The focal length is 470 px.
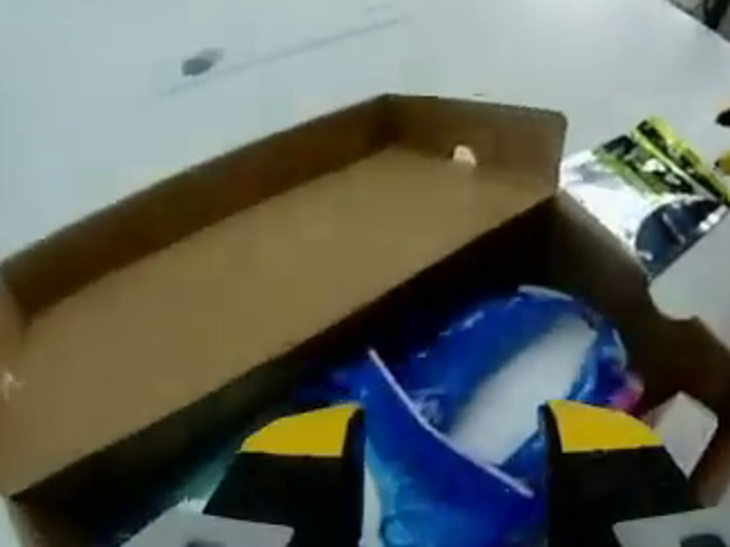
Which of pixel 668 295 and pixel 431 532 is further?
pixel 668 295

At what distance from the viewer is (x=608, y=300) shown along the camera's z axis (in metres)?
0.213

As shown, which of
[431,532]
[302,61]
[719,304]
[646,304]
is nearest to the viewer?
[431,532]

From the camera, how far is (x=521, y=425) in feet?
0.651

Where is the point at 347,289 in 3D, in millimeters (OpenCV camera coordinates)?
(-7, 6, 195)

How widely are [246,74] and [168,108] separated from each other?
0.081 meters

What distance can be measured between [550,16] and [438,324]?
0.468 metres

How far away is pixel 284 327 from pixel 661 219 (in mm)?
292

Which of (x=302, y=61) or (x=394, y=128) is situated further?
(x=302, y=61)

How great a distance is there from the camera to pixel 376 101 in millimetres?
316

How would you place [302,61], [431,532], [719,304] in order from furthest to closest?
1. [302,61]
2. [719,304]
3. [431,532]

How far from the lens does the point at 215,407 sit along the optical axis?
17.2 centimetres

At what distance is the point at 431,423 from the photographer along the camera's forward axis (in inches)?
7.84

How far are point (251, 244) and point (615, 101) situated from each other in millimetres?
367

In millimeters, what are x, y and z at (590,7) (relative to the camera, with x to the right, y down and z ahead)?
(297, -357, 509)

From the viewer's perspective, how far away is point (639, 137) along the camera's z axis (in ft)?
1.182

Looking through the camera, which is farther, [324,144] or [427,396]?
[324,144]

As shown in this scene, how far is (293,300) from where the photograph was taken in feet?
0.655

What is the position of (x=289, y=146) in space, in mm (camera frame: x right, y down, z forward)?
(-51, -81, 299)

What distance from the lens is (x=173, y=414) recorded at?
0.159 m

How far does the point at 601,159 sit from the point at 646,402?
0.712 feet

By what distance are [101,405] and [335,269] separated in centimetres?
12.2

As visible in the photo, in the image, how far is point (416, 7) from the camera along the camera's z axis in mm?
482
